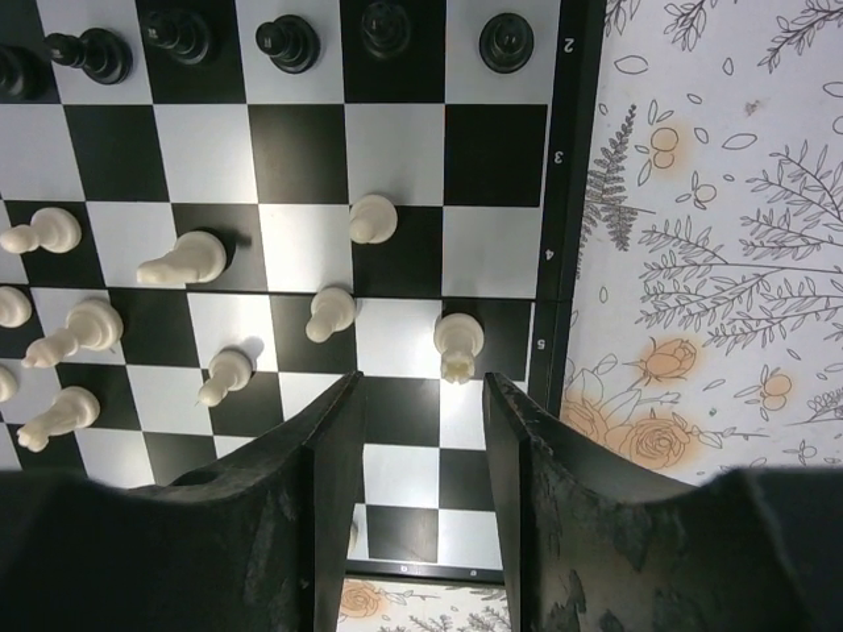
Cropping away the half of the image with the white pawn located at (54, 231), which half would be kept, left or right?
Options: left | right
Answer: right
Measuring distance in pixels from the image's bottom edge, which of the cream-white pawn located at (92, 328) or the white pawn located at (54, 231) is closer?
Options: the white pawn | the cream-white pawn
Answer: the cream-white pawn
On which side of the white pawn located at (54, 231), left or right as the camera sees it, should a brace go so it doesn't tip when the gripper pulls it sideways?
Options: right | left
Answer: right
